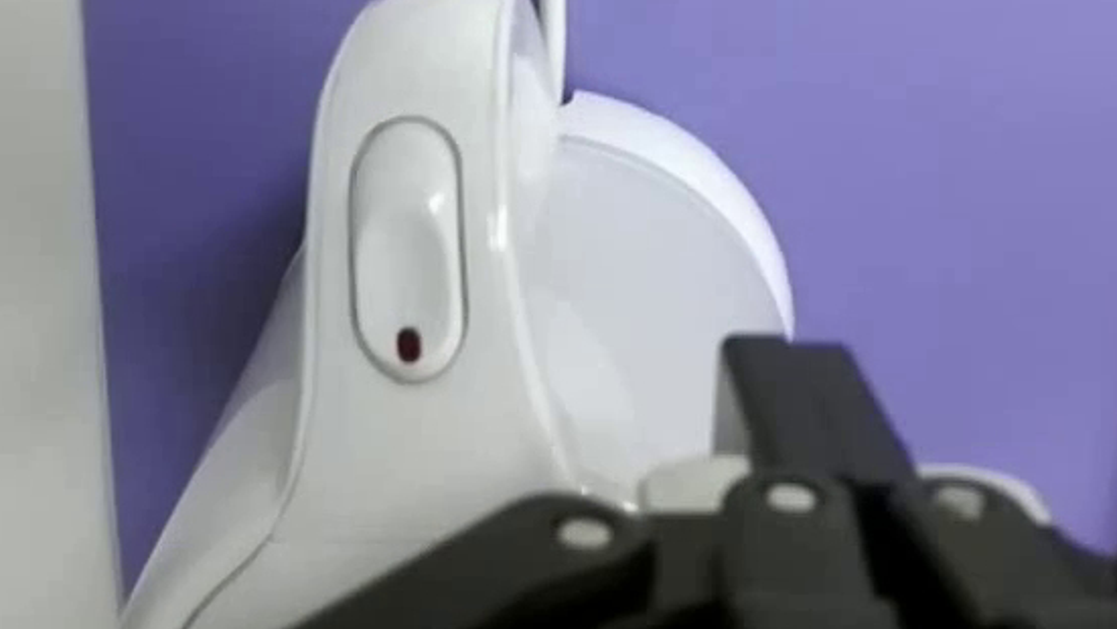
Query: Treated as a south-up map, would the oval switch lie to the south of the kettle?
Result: Yes
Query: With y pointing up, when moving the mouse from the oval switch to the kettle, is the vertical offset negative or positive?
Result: Negative
